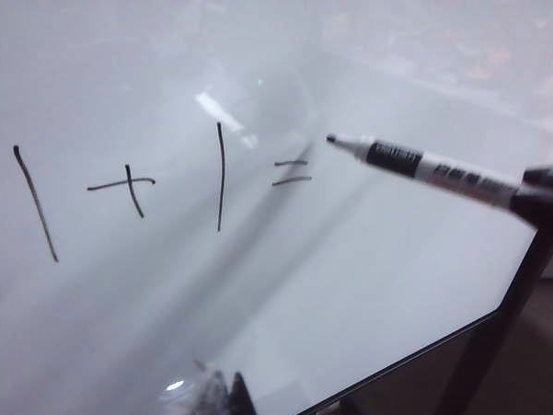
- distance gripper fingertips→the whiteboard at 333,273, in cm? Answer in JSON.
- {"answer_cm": 26.2}
